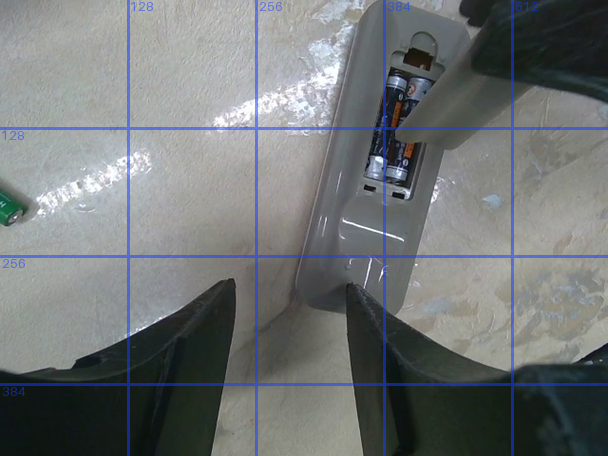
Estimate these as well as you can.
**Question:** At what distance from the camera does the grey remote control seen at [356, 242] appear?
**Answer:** 154 mm

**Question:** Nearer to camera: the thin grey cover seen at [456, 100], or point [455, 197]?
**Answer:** The thin grey cover seen at [456, 100]

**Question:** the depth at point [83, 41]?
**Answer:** 146 mm

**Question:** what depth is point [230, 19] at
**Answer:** 154 mm

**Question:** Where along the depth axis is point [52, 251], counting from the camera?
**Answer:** 154 mm

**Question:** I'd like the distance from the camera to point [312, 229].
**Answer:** 160 mm

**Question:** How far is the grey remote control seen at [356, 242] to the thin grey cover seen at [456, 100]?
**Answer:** 70 mm

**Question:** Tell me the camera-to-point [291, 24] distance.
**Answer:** 158 mm

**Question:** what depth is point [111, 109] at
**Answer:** 151 mm

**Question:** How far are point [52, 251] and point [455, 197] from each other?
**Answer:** 183 mm

